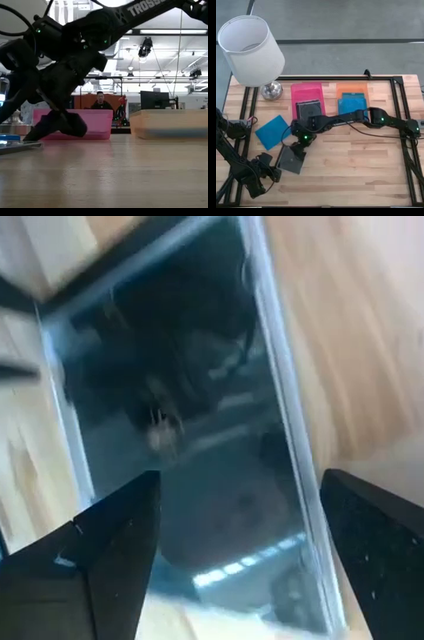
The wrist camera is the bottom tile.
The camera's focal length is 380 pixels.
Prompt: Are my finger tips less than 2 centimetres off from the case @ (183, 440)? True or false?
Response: false

